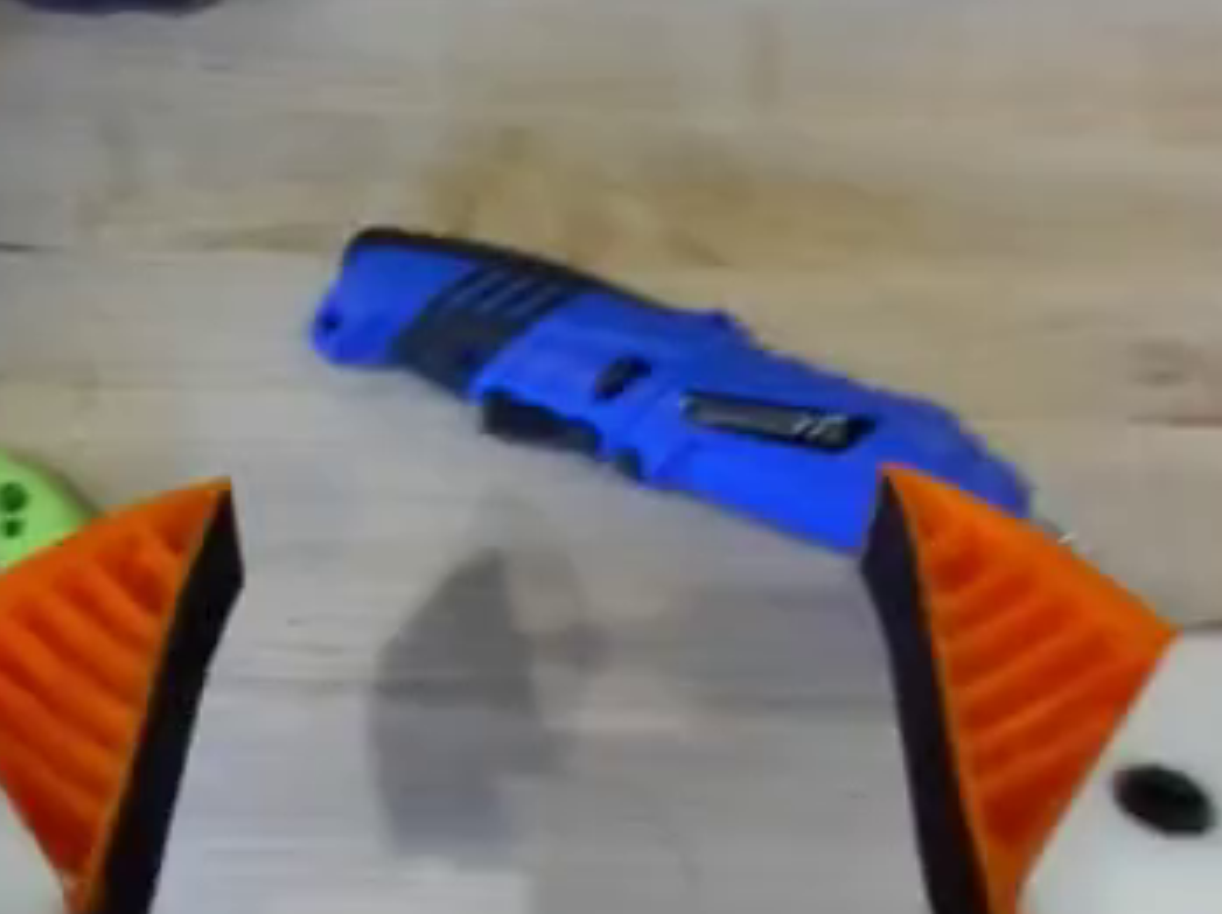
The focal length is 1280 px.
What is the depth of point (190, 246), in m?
0.403
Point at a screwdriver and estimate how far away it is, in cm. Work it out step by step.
Location: (660, 407)
Opposite edges: (648, 485), (708, 312)
Size in the image = √((708 − 648)² + (485 − 312)²) = 183 px
True size ≈ 5.3 cm
Distance from the camera = focal length × true size ÷ size in the image = 1280 × 5.3 ÷ 183 = 37.1 cm
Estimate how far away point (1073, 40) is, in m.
0.411
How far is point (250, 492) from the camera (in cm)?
38.8
